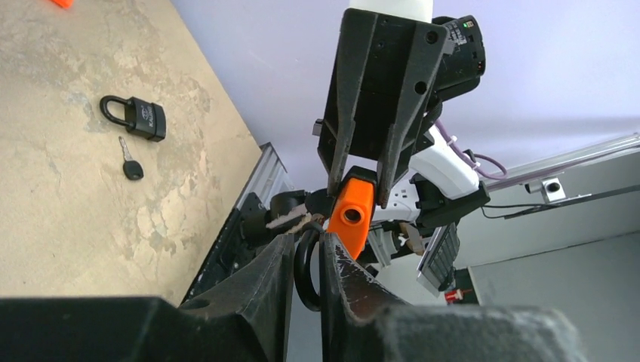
Seen from the camera, the key near x=132, y=167 lies at a depth of 44 cm.
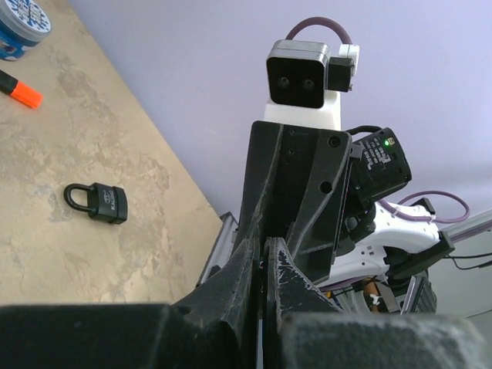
Seen from the camera, the small black padlock near x=106, y=208 lies at a depth of 47 cm.
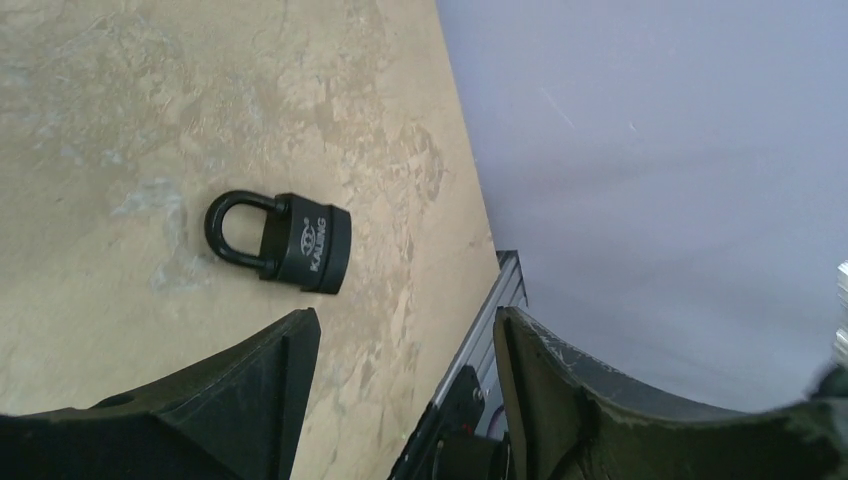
Seen from the camera, the small black padlock near x=304, y=250 lies at a depth of 25 cm.
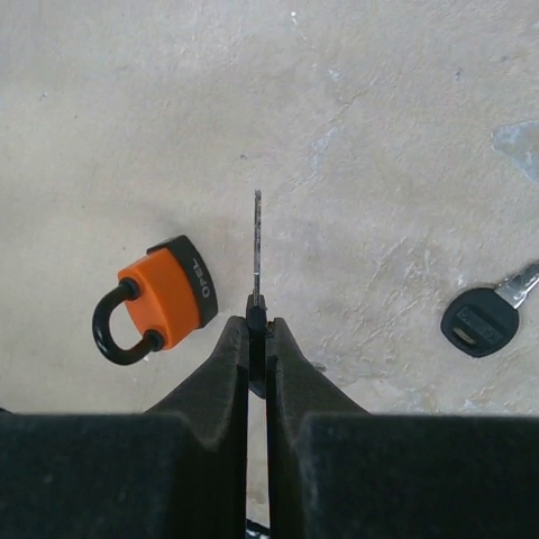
Seen from the camera, the orange padlock near x=166, y=289 lies at a depth of 22 cm.
